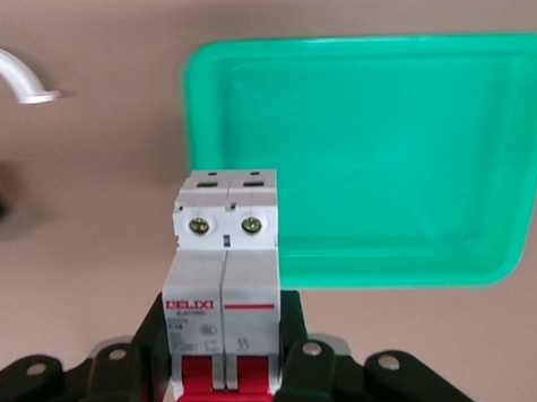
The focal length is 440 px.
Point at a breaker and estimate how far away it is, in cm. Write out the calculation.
Pixel: (222, 293)
Edges: (163, 294), (279, 294)
Span in the image = 279 - 163 = 116 px
Actual span: about 3.6 cm
Distance = focal length * actual span / span in the image = 440 * 3.6 / 116 = 13.7 cm
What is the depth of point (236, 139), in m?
0.439
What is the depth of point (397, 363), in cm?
10.6
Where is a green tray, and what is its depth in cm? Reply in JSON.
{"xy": [405, 143], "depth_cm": 43.5}
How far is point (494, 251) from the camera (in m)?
0.464
